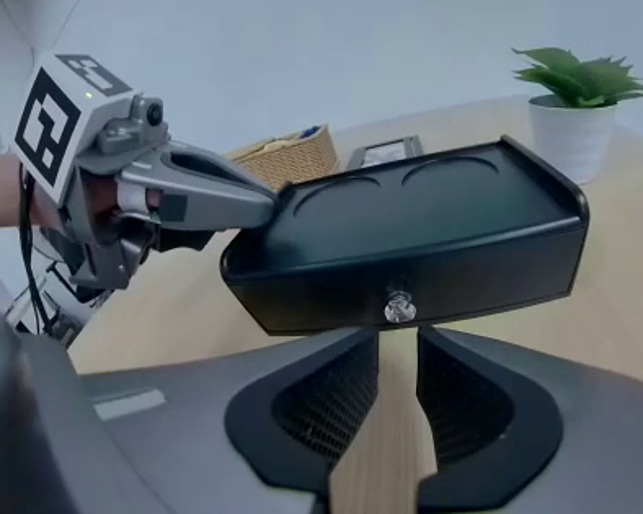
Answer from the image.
### Range to pixel 235,100? In cm, please.
93.1

### hey which is further back, pixel 430,196 or pixel 482,270
pixel 430,196

### Which one's further back, pixel 211,106 or pixel 519,87?
pixel 211,106

### What's the distance from my viewpoint to pixel 292,258? In cm, please.
17.1

